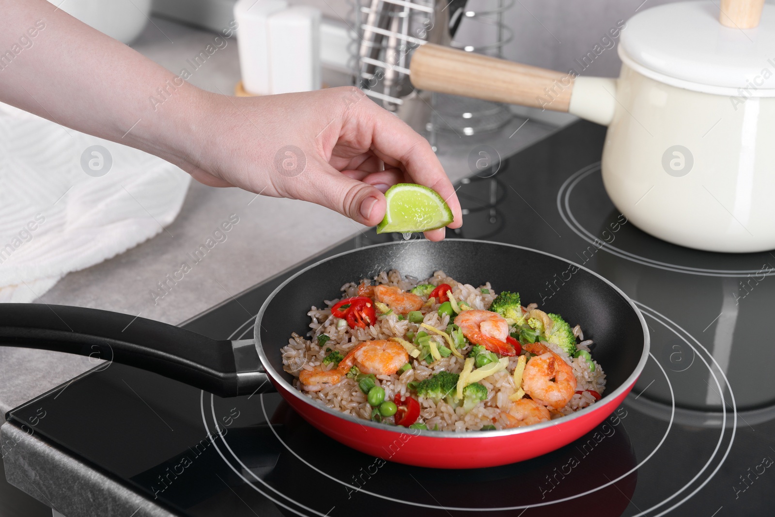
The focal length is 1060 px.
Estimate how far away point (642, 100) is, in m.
0.69
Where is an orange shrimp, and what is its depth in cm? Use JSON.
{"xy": [360, 359], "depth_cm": 58.7}
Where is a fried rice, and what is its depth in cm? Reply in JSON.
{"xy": [419, 368], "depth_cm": 58.9}
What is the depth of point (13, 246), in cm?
72.4
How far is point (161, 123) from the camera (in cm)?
61.8
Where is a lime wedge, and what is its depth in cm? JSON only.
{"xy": [414, 209], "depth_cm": 62.4}
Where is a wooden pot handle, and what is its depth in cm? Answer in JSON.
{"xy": [488, 77], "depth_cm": 74.5}
